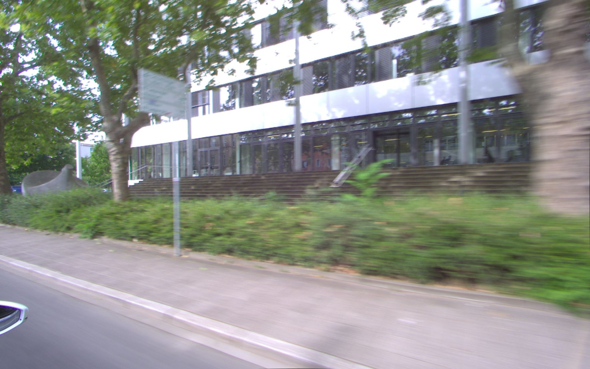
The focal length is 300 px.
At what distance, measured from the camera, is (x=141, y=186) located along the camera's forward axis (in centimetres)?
2059

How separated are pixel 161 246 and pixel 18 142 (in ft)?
47.4

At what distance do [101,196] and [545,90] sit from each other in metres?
12.1

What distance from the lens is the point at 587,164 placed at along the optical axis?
3603 mm

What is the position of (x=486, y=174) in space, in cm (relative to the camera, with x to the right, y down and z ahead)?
(664, -51, 1047)

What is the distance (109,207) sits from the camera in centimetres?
848

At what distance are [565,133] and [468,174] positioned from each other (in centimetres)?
761

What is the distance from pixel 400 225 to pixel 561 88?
2.52m

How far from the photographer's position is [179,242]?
6315 mm

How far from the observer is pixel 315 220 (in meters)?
5.59

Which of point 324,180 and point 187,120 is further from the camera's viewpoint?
point 324,180

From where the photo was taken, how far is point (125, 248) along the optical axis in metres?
7.23

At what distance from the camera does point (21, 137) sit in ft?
51.2

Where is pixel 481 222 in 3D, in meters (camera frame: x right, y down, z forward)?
(2.21, 0.37, 3.58)

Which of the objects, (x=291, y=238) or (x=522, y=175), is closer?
(x=291, y=238)

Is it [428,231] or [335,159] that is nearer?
[428,231]

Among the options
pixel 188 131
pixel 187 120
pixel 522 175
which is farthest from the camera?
pixel 188 131

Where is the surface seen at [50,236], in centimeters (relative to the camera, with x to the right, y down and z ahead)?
(-725, 133, 892)

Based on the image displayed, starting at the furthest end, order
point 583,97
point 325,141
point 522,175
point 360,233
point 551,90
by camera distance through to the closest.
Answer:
1. point 325,141
2. point 522,175
3. point 360,233
4. point 551,90
5. point 583,97

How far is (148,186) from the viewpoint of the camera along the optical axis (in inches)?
795

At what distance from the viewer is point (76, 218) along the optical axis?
9.04 metres

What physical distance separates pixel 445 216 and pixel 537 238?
1038 mm

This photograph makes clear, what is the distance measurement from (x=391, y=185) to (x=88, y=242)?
9878mm
